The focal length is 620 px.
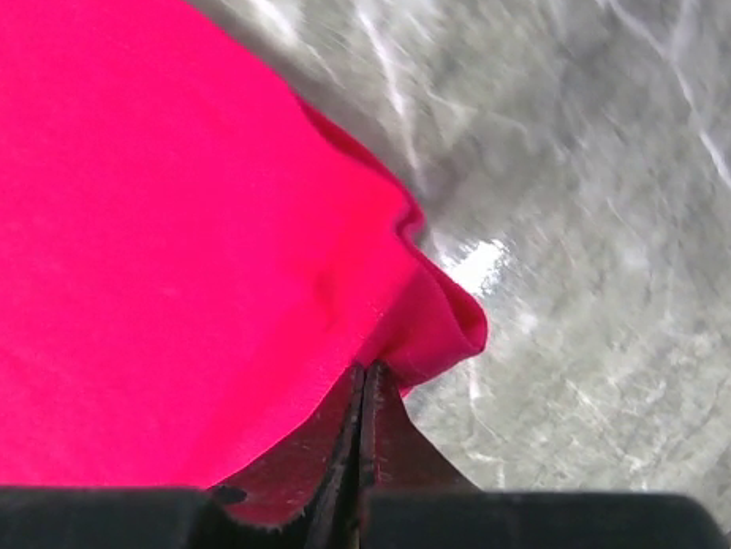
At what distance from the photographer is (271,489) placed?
3.04 inches

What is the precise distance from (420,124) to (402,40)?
0.86 inches

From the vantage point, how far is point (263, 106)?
0.572ft

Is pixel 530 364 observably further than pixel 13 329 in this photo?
No

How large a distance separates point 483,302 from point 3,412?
0.627 ft

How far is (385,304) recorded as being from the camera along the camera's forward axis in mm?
189

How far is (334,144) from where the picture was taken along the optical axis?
0.176 metres

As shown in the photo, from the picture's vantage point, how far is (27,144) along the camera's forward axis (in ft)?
0.633

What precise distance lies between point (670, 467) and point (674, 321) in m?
0.058

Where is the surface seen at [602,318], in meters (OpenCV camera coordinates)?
(0.073, 0.014, 0.187)

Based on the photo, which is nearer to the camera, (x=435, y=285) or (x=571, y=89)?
(x=571, y=89)

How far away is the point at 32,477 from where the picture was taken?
0.846 ft

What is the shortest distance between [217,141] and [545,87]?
0.092 metres

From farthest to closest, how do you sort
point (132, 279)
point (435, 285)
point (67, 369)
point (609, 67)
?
point (67, 369), point (132, 279), point (435, 285), point (609, 67)

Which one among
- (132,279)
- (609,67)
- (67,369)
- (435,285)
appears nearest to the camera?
(609,67)

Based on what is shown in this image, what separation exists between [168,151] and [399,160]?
0.068 meters

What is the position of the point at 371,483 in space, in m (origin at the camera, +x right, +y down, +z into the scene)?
(0.001, 0.027, 0.079)

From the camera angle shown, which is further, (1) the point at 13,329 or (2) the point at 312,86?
(1) the point at 13,329

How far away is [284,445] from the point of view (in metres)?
0.096

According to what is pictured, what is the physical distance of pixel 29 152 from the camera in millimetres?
194

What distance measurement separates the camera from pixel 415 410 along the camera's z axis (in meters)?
0.213

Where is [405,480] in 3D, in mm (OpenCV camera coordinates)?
(5, 27, 80)

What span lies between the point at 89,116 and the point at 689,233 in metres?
0.175
